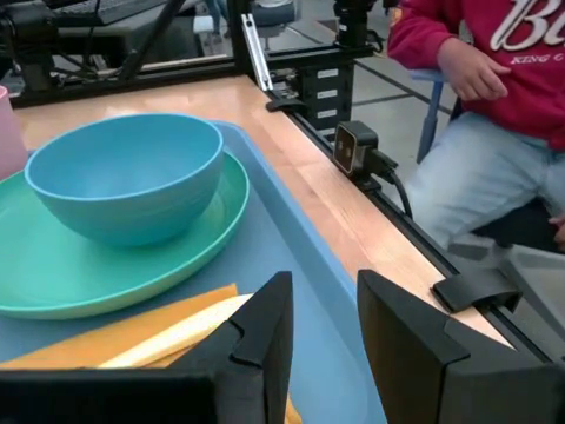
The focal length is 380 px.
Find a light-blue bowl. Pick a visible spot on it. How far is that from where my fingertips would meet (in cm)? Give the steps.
Where the fingertips would meet: pixel (321, 282), depth ≈ 11.0 cm
Light-blue bowl: pixel (124, 176), depth ≈ 36.7 cm
Ahead = object depth − fingertip depth = 36.7 − 11.0 = 25.7 cm
Right of the fingertips ≈ -16.6 cm
Down from the fingertips ≈ -5.8 cm
Total distance = √(ahead² + right² + down²) = √(25.7² + (-16.6)² + (-5.8)²) = 31.1 cm
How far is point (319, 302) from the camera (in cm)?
27.5
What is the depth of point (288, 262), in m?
0.309
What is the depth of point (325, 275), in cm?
27.1
